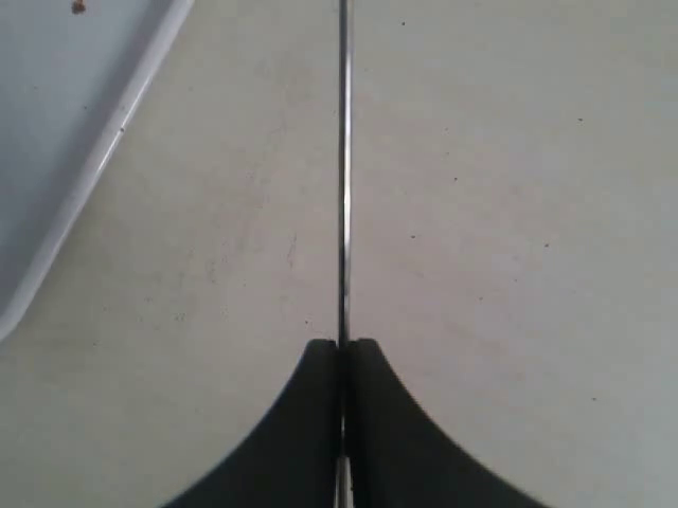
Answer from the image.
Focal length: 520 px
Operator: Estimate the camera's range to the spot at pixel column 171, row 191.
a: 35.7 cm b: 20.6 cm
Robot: b
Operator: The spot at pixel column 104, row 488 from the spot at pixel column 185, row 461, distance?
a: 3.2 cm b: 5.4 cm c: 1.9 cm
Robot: a
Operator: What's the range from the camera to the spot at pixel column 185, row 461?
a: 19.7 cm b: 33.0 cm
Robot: a
